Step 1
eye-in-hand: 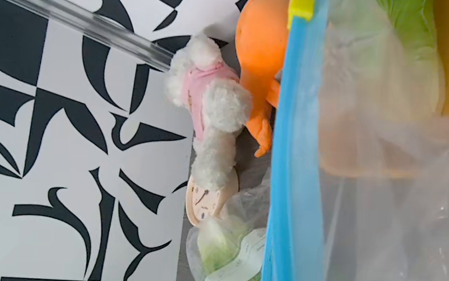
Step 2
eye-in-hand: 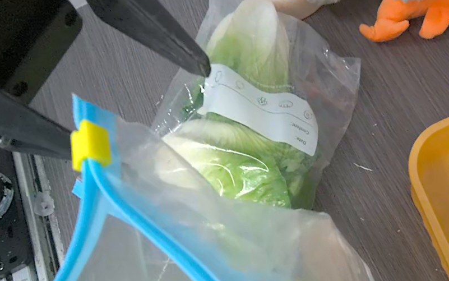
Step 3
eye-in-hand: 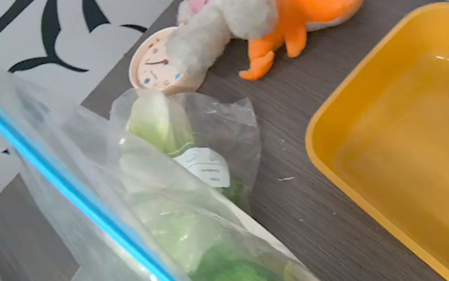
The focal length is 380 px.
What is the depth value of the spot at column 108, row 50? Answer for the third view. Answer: It's 32.9 inches away.
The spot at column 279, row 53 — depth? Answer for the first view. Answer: Its depth is about 22.0 inches.
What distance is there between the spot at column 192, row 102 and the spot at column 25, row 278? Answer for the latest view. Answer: About 13.9 inches, straight-line.
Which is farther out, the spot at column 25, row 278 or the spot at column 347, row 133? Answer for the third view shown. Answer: The spot at column 25, row 278.
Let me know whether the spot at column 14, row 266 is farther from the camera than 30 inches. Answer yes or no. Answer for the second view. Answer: No.
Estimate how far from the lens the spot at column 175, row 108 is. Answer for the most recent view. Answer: Close to 21.5 inches.
